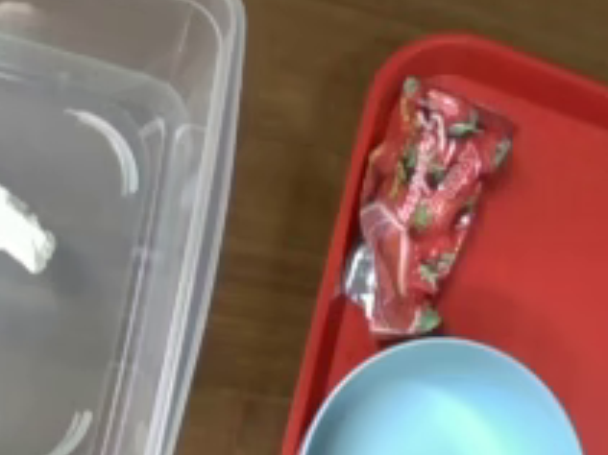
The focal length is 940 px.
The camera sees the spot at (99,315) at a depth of 366 mm.
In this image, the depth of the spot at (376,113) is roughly 404 mm.
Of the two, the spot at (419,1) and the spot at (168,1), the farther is the spot at (419,1).
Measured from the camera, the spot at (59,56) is 382 mm away.
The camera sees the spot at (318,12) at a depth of 433 mm.
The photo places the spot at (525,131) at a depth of 444 mm.
